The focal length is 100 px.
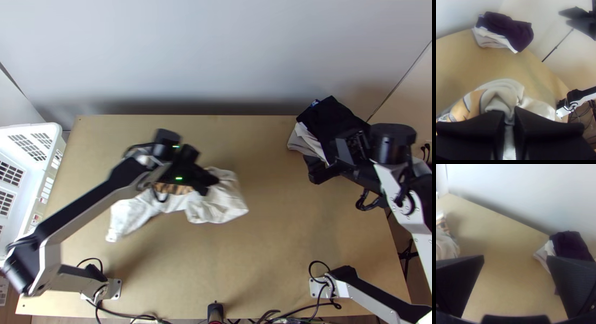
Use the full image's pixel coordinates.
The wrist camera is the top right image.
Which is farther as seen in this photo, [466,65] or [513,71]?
[513,71]

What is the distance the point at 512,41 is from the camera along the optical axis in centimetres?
49.6

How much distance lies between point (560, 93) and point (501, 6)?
95.7cm

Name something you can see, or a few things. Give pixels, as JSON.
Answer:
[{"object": "shirt", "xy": [500, 99]}]

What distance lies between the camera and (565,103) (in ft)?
1.477

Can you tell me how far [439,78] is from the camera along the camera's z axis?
0.268m

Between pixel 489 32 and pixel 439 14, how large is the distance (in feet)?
1.162

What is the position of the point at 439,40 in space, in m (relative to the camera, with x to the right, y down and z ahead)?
(-0.342, -0.183, 0.345)

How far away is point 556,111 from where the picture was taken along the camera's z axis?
0.470m

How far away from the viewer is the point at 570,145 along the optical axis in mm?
35

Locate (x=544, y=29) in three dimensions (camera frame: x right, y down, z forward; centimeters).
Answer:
(36.5, -62.3, 112.2)

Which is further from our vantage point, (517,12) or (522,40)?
(517,12)

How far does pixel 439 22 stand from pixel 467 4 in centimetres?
22.9

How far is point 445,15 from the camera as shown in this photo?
0.424m

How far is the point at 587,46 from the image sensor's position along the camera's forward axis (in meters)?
0.935

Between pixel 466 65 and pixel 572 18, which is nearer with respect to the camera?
pixel 572 18

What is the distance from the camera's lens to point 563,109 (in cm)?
45.1

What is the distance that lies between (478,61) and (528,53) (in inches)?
14.25
